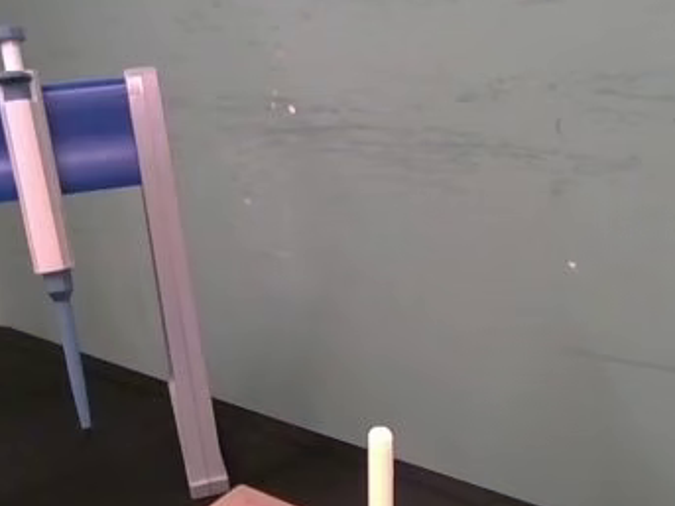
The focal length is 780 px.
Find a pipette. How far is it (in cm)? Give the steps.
Location: (18, 89)
Edge pixels: (4, 25), (88, 428)
Size in the image = √((88 - 4)² + (428 - 25)²) = 412 px
Real size ≈ 24.6 cm
Depth = focal length × real size / size in the image = 780 × 24.6 / 412 = 46.6 cm
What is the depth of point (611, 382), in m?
0.736
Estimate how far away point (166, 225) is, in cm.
49.6
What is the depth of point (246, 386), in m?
1.063
